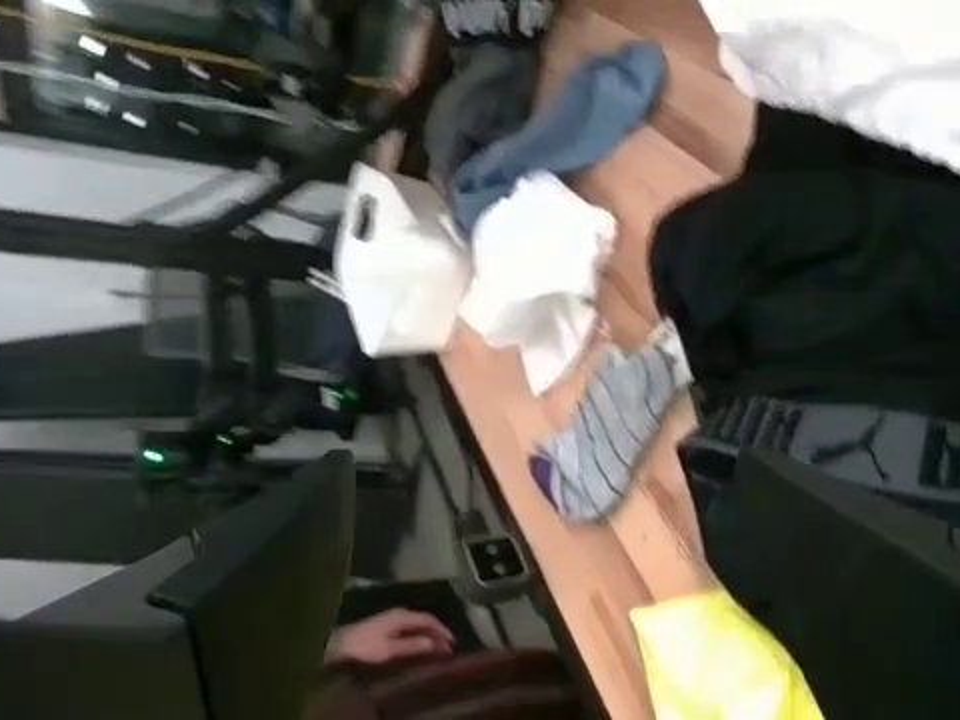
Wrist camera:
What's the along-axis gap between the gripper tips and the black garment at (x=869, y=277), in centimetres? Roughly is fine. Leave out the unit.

16

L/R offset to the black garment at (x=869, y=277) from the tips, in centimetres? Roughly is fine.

14 to the right

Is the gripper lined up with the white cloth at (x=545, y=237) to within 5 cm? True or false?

true

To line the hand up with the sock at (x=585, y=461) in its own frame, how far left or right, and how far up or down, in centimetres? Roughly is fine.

5 to the right and 17 down

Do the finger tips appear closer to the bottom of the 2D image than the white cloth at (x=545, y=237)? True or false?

true

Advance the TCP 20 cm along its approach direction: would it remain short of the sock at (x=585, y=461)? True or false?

true

